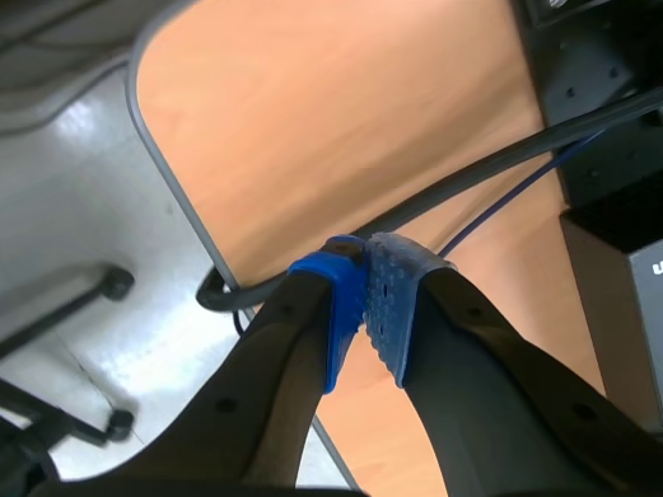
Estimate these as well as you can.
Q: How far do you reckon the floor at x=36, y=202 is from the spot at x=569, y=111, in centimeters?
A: Roughly 109.4 cm.
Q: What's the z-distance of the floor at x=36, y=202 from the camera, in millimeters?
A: Roughly 1072 mm.
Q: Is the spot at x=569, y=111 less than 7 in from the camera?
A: No.
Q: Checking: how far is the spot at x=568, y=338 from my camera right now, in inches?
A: Roughly 16.1 in.
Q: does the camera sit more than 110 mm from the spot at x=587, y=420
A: No.
